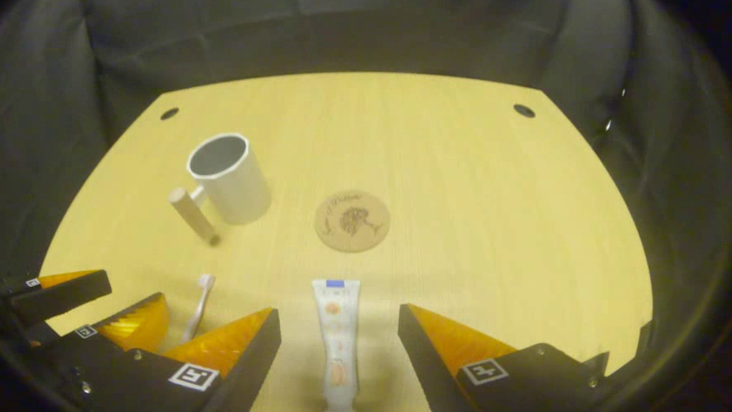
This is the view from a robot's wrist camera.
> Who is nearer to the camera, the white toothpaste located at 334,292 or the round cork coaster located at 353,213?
white toothpaste
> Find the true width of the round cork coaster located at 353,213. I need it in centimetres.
9.2
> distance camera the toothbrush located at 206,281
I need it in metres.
0.273
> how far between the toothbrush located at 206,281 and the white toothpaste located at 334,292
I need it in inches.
6.1
